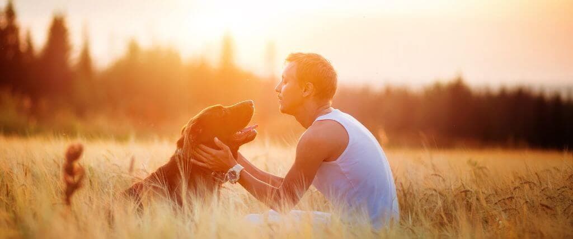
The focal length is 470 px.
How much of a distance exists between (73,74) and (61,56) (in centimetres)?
193

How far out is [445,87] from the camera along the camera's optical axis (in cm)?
2944

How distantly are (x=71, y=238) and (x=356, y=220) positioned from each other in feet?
7.13

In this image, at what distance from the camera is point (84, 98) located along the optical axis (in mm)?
42562

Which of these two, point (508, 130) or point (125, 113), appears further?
point (125, 113)

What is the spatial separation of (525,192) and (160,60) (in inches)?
1694

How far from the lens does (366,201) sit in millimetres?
4168

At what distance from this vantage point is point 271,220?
3.94 metres

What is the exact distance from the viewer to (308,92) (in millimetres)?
4535

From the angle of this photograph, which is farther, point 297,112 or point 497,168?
point 497,168

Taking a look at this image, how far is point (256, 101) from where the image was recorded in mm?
38938

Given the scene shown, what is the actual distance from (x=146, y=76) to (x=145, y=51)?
2.86 meters

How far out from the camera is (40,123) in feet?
103

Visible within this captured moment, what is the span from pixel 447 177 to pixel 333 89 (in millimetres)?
2392

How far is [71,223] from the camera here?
11.1 ft

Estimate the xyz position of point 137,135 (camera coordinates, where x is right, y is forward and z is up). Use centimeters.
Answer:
(-818, 2567, -86)

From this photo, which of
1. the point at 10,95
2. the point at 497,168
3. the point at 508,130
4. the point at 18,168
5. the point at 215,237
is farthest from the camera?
the point at 10,95

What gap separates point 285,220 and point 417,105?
93.7ft

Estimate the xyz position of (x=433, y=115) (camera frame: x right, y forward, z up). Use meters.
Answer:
(9.47, 29.97, 0.29)

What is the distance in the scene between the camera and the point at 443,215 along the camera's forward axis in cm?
427

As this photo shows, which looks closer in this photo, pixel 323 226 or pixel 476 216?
pixel 323 226

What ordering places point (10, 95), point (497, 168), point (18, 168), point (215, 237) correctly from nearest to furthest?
point (215, 237)
point (18, 168)
point (497, 168)
point (10, 95)

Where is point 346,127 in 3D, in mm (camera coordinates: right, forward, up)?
(537, 4164, -75)
